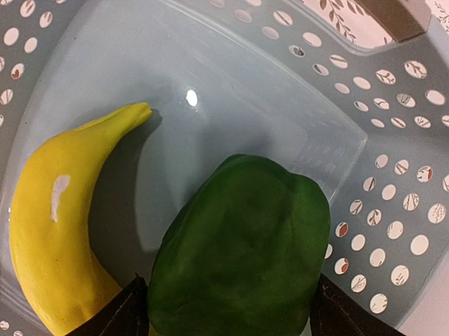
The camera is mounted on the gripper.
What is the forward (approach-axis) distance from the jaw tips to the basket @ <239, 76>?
The approach-axis offset between the TCP and the basket @ <239, 76> is 64 mm.

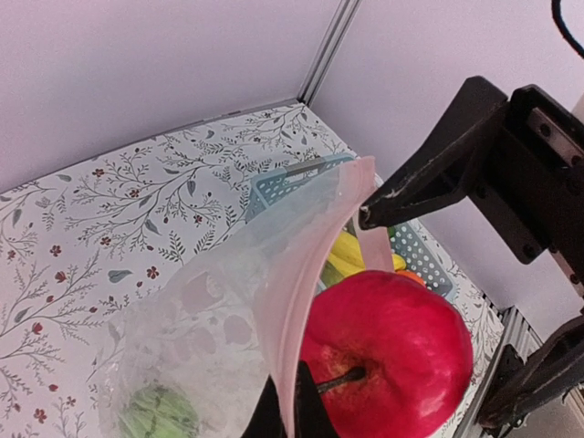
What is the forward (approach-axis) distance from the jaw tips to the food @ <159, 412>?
The approach-axis offset between the TCP and the food @ <159, 412> is 88 mm.

